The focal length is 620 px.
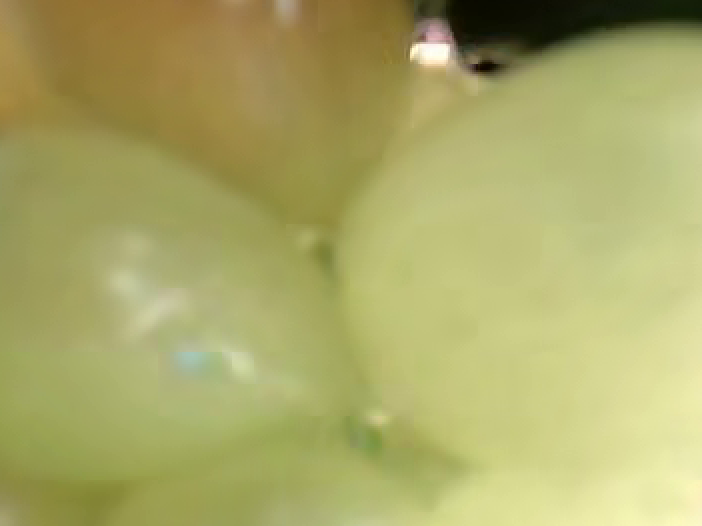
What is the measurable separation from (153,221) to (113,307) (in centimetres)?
1.2

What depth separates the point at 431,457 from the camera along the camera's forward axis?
9.1 centimetres

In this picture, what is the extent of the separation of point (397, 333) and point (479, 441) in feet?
0.07

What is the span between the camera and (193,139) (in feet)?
0.29

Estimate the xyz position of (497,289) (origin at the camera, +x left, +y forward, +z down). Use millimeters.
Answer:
(-18, 82, 4)

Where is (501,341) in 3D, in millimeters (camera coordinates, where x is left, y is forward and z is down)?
(-19, 84, 10)

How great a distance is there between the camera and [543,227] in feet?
0.26

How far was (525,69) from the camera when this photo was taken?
80 mm

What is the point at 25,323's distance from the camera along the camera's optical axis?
74 millimetres

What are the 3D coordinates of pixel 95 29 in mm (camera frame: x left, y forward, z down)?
(33, 84, -30)

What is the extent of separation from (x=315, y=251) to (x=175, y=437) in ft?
0.11

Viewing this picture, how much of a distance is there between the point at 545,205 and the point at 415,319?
2.2 cm

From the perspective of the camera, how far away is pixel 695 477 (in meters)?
0.08

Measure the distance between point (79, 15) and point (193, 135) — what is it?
0.02 metres

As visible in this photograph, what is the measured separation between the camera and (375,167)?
0.306 feet

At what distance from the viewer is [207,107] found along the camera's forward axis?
8.6 cm

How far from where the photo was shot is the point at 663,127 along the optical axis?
0.07m

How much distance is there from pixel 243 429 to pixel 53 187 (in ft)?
0.13
